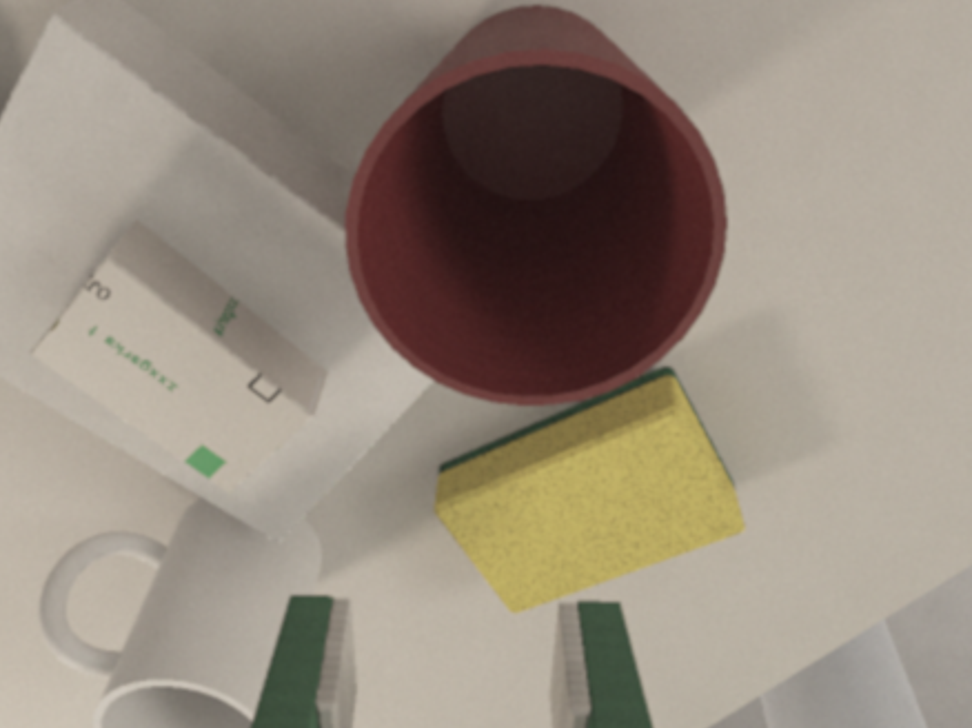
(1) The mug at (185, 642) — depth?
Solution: 34.8 centimetres
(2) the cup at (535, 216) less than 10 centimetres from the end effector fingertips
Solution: no
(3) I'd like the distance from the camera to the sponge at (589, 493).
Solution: 36.5 centimetres
